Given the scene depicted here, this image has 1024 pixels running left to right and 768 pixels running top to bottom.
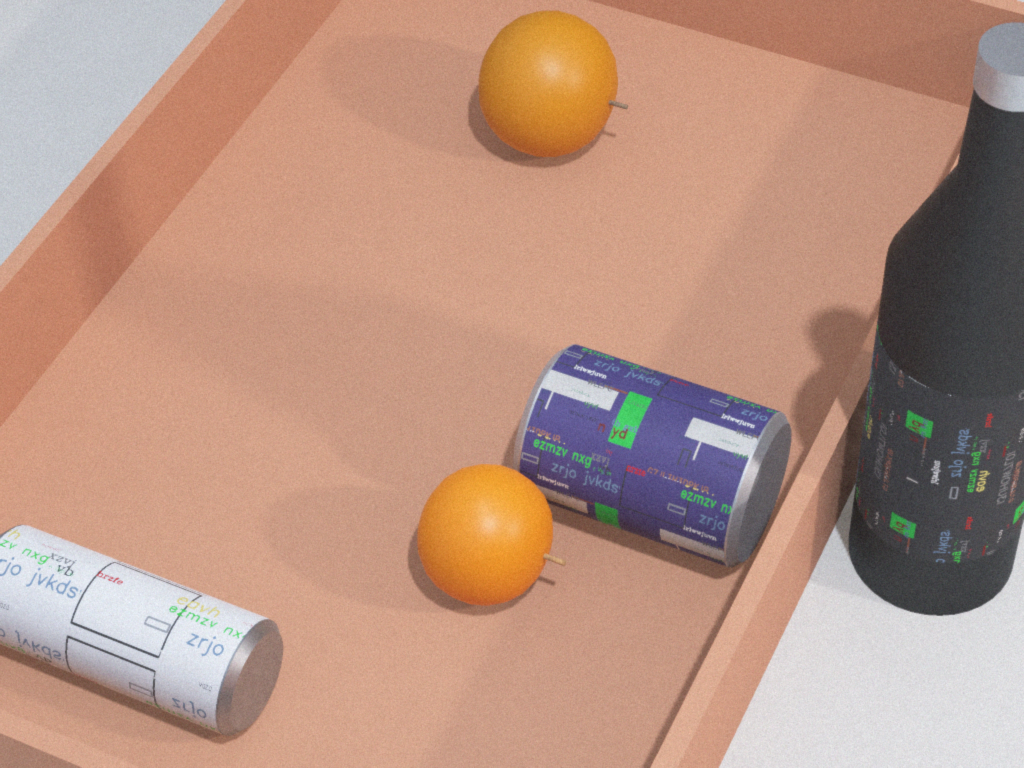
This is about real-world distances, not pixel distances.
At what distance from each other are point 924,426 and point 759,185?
30.2cm

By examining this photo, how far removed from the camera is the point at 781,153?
1.247 meters

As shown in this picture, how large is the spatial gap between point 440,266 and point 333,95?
14.7cm

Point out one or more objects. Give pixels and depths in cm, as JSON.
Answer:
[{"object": "bottle", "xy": [952, 371], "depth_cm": 92.8}]

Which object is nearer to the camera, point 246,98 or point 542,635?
point 542,635

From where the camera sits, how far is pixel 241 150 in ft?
4.135

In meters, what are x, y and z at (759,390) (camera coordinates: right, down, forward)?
(0.121, 0.003, 1.137)

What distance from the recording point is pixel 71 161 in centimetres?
126.3

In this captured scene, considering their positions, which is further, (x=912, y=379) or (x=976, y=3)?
(x=976, y=3)

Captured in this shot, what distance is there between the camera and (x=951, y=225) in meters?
0.898

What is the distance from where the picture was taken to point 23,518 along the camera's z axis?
1097 millimetres

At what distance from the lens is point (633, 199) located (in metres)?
1.227

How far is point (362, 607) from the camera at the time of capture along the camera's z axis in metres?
1.058

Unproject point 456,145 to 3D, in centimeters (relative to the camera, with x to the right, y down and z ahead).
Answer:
(-3.0, -12.9, 125.8)

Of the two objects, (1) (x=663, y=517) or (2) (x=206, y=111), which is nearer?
(1) (x=663, y=517)

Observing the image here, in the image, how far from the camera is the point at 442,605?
3.469ft

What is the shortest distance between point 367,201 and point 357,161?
3.2 cm

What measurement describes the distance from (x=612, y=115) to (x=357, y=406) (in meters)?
0.244
